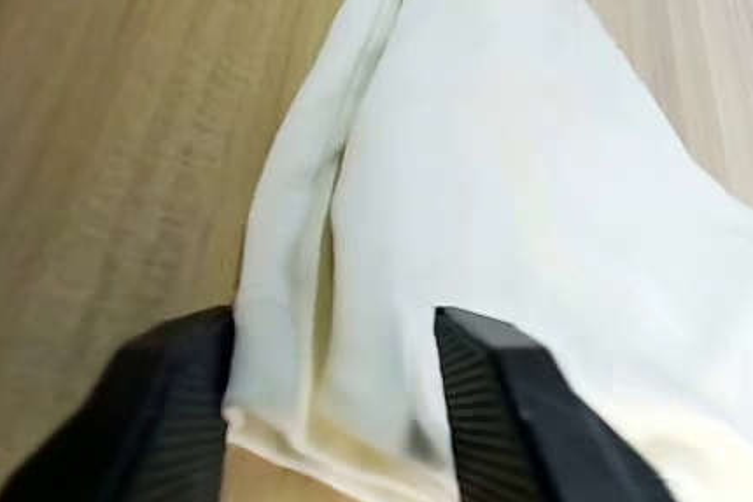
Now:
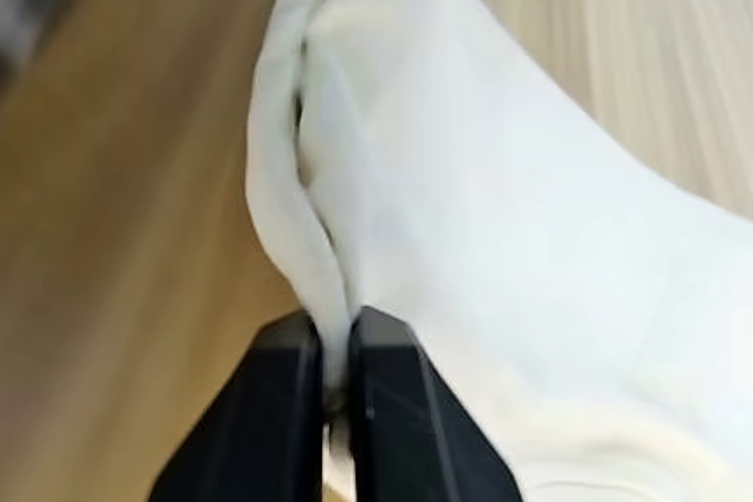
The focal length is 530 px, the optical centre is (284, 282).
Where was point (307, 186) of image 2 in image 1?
moved
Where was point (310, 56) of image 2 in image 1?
moved
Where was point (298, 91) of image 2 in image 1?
moved
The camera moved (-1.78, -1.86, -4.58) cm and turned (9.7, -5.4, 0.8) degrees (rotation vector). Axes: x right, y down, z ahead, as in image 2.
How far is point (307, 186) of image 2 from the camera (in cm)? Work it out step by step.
In image 1: it moved, so can't triangulate
Estimated depth ≈ 10.8 cm
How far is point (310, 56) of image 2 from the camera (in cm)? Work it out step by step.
In image 1: it moved, so can't triangulate
Estimated depth ≈ 13.4 cm
